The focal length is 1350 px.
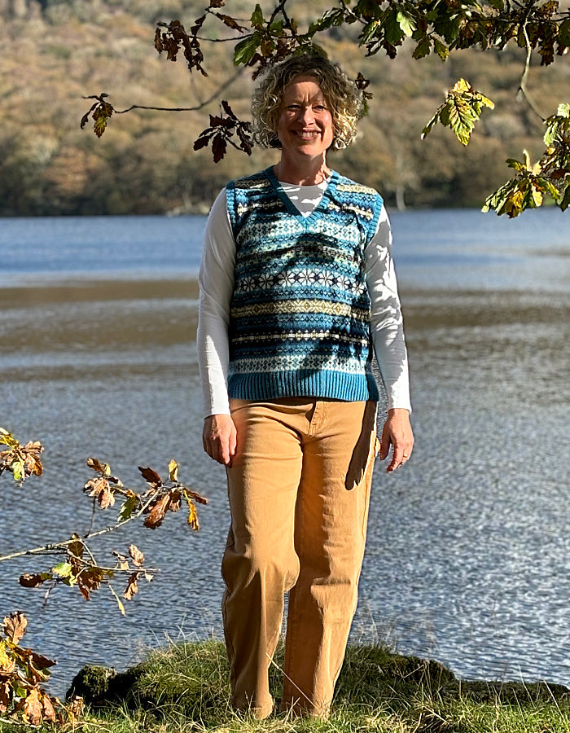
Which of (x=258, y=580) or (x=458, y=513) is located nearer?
(x=258, y=580)

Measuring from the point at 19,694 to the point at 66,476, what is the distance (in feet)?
17.1

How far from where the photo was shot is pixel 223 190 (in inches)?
153

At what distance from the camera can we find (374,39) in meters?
4.36

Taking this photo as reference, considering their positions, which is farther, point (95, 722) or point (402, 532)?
point (402, 532)

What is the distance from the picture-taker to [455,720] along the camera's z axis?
4043mm

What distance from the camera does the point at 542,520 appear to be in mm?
7500

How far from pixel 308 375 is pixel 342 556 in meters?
0.54

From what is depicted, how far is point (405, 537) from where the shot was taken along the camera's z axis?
7.23 meters

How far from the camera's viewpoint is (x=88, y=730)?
13.0ft

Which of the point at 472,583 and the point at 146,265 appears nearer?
the point at 472,583

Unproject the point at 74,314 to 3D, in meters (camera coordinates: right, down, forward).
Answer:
(-3.29, -0.81, 21.09)

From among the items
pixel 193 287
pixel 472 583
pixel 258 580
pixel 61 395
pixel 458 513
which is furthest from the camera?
pixel 193 287

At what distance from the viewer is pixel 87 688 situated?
15.0 feet

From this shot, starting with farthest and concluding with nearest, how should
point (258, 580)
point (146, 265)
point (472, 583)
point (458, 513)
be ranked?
point (146, 265), point (458, 513), point (472, 583), point (258, 580)

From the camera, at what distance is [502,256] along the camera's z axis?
1490 inches

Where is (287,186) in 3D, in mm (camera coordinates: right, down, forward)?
(8, -526, 3934)

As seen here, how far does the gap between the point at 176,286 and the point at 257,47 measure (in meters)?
23.8

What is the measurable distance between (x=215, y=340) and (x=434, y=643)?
87.3 inches

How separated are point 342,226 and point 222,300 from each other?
0.41m

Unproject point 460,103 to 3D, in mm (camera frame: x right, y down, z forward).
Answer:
(503, -756, 3873)

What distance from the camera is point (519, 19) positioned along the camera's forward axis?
4.27 meters

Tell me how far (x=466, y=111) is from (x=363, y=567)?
3274mm
